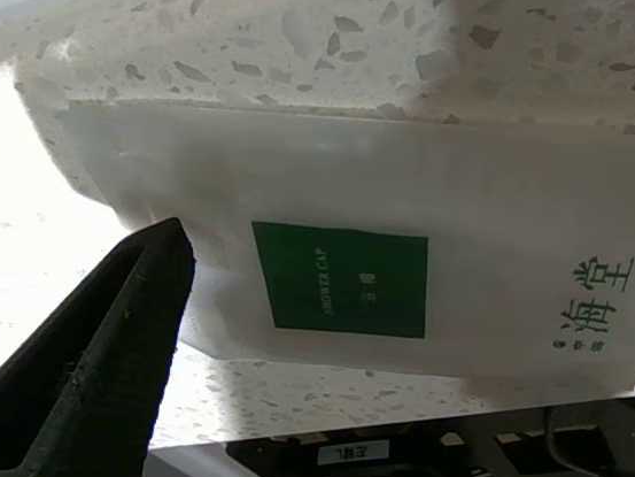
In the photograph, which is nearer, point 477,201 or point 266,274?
point 477,201

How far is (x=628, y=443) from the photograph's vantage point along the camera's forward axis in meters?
0.36

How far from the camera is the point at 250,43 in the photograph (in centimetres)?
10.3

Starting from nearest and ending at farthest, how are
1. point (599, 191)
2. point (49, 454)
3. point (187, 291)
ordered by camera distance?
1. point (49, 454)
2. point (599, 191)
3. point (187, 291)

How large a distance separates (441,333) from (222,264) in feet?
0.14

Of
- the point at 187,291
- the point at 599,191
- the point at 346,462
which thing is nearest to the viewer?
the point at 599,191

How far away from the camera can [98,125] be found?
119mm

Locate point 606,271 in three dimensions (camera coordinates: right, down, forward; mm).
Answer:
(47, 5, 116)

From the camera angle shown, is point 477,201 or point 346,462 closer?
point 477,201

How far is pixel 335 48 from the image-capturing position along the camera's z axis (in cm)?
10.2

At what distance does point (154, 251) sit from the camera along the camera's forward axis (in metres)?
0.12

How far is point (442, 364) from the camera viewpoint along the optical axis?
14.7cm

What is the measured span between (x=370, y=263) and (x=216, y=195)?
0.089 feet

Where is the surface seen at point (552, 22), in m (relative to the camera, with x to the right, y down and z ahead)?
(0.030, -0.027, 0.093)

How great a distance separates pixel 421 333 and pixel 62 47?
0.245 ft

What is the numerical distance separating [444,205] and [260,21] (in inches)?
1.48

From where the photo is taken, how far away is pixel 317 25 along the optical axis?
3.92 inches

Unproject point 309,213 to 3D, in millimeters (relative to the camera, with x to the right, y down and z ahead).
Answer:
(-1, -4, 121)

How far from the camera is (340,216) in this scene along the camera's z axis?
120 mm

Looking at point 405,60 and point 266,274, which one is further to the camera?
point 266,274

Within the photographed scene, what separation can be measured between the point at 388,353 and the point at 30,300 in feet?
0.25

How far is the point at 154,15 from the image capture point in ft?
0.34

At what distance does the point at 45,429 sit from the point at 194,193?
0.05 meters
